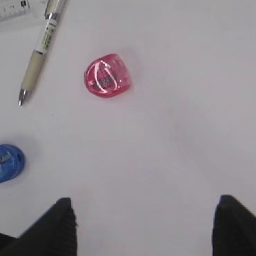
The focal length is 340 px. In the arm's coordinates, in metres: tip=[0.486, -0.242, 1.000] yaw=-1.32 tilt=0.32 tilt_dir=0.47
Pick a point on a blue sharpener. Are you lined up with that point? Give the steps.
Blue sharpener: pixel (1, 163)
Going straight down, the gripper lands at: (154, 136)
Error right in the image ≈ -0.145 m
Error up in the image ≈ -0.024 m
Image right, in the arm's axes = (cos(yaw), sin(yaw)) = (cos(-1.32), sin(-1.32)) = (0.248, -0.969)
Image up, in the arm's axes = (-sin(yaw), cos(yaw)) = (0.969, 0.248)
Move = error right × image right + error up × image up = -0.145 × (0.248, -0.969) + (-0.024) × (0.969, 0.248) = (-0.059, 0.135) m
New position = tip + move = (0.486, -0.242) + (-0.059, 0.135) = (0.427, -0.107) m
Length of the move = √((-0.059)² + 0.135²) = 0.147 m
Lined up (within 0.02 m)? 0.147 ≥ 0.02, so no
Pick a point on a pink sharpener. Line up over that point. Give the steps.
Pink sharpener: pixel (107, 76)
Going straight down, the gripper lands at: (154, 136)
Error right in the image ≈ -0.043 m
Error up in the image ≈ 0.058 m
Image right, in the arm's axes = (cos(yaw), sin(yaw)) = (cos(-1.32), sin(-1.32)) = (0.248, -0.969)
Image up, in the arm's axes = (-sin(yaw), cos(yaw)) = (0.969, 0.248)
Move = error right × image right + error up × image up = -0.043 × (0.248, -0.969) + 0.058 × (0.969, 0.248) = (0.046, 0.056) m
New position = tip + move = (0.486, -0.242) + (0.046, 0.056) = (0.532, -0.186) m
Length of the move = √(0.046² + 0.056²) = 0.072 m
Lined up before the move (within 0.02 m)? 0.072 ≥ 0.02, so no
